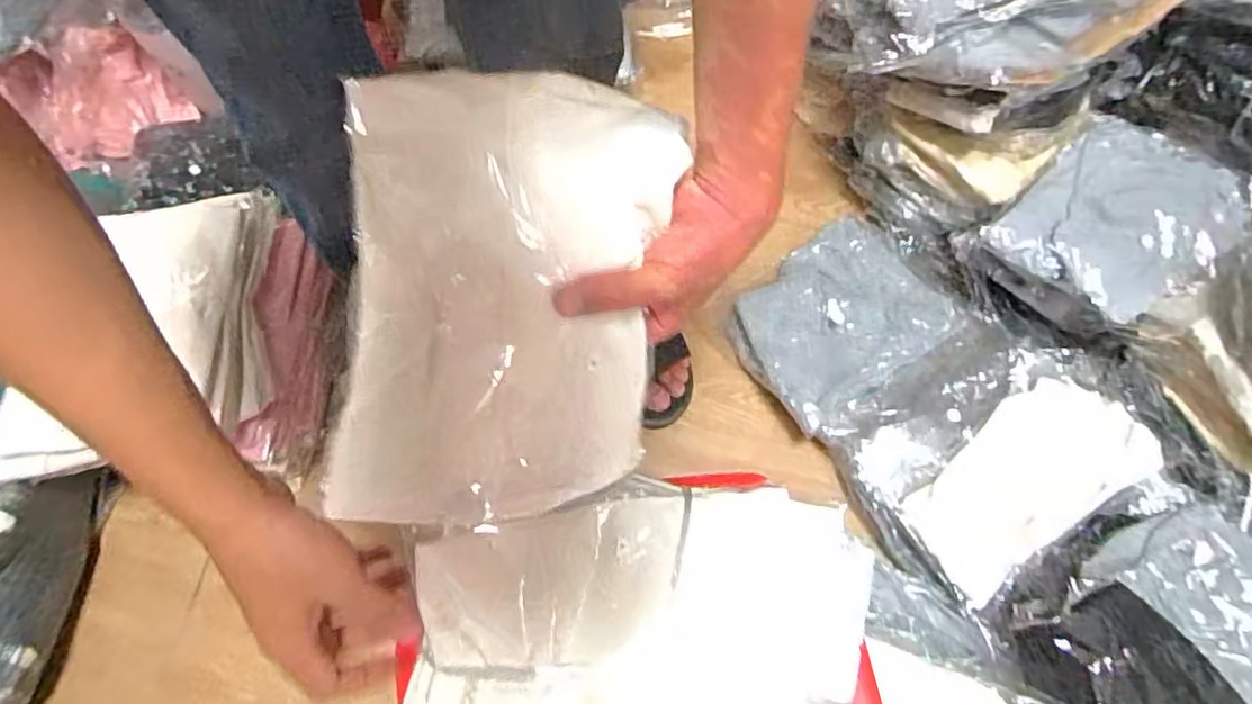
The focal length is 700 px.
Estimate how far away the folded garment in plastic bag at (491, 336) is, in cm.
40.9
